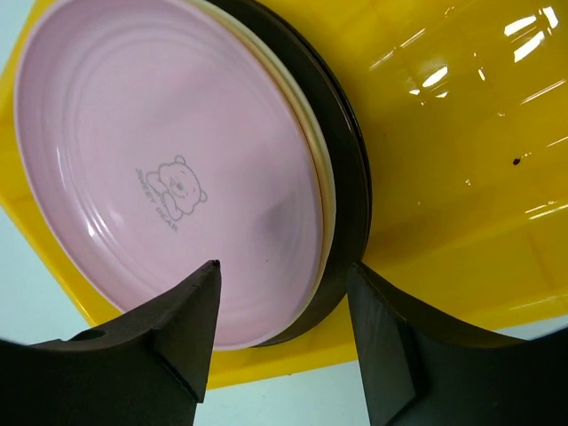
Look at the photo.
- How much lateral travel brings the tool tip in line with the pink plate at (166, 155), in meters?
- Best guess: 0.066 m left.
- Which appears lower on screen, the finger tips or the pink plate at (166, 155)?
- The finger tips are lower in the picture.
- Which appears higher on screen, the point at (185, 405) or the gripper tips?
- The gripper tips are higher in the photo.
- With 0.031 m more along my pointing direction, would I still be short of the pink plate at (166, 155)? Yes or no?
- yes
